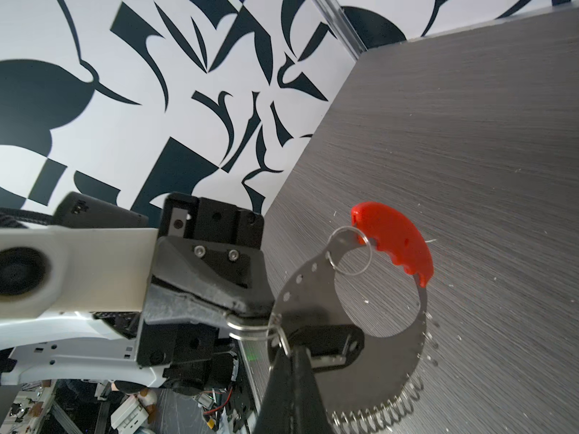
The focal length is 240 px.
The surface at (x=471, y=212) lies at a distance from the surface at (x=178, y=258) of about 33.2 centimetres.
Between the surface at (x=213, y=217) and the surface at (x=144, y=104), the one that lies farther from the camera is the surface at (x=144, y=104).
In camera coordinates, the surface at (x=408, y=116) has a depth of 43.9 centimetres.
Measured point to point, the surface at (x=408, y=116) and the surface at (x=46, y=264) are 50.0 centimetres apart.
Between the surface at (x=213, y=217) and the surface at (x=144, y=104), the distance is 52.7 centimetres.
